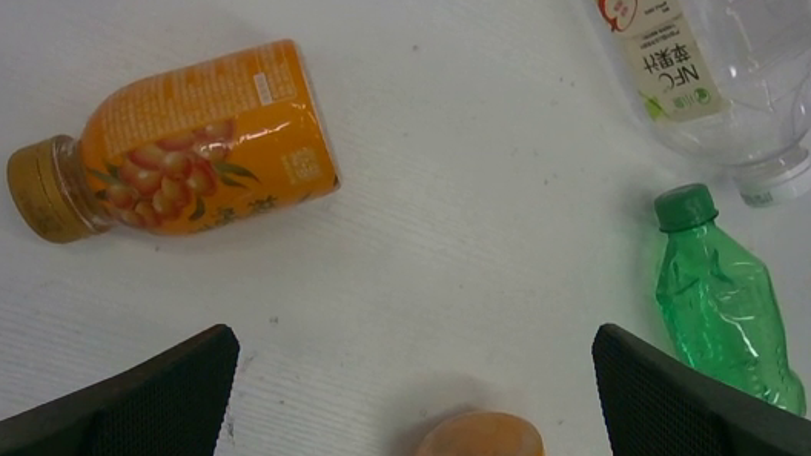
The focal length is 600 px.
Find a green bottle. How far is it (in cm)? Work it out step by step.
Position in the image: (722, 309)
Opposite edges: (663, 324), (773, 291)
Span in the image = sqrt((773 - 663)**2 + (324 - 291)**2) = 115 px
Physical span ~ 6.1 cm
Distance = focal length * physical span / span in the image = 600 * 6.1 / 115 = 31.8 cm
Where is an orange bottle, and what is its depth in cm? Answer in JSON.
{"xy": [185, 140], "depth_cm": 20.8}
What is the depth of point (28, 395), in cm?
24.9
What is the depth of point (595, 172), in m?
0.346
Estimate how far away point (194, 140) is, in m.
0.209
